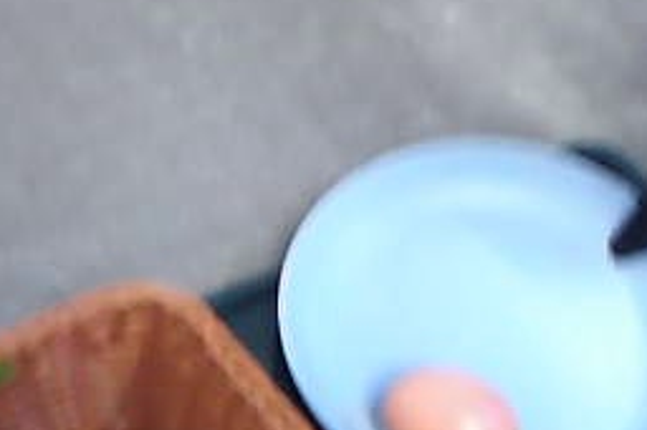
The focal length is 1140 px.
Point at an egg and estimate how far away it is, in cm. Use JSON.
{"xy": [451, 423], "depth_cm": 47.6}
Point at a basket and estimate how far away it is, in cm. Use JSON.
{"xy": [135, 418], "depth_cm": 47.9}
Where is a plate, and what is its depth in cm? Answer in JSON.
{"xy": [461, 249], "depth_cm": 58.2}
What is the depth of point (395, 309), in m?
0.551
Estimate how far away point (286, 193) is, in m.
0.591
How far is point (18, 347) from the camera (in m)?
0.430
